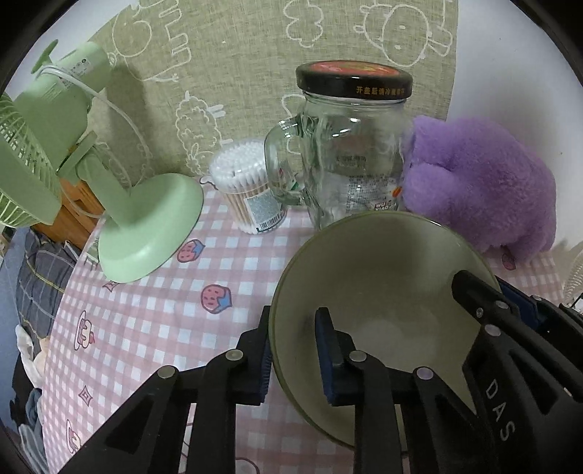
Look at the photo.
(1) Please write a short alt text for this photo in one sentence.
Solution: A black robotic gripper reaches around an olive-green container on a checked cloth, with a glass jar behind it.
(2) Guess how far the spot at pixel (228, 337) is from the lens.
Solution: 6 in from the camera.
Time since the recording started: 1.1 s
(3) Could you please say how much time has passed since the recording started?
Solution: 1.1 seconds
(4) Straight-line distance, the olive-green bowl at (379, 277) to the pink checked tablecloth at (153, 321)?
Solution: Roughly 8 in in a straight line.
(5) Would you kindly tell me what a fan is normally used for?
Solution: Moving air to cool people
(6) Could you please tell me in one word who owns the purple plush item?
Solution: Unknown
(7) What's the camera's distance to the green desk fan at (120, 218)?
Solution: The green desk fan at (120, 218) sits about 8 in away.
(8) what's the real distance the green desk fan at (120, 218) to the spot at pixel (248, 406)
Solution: Estimated: 10 in.
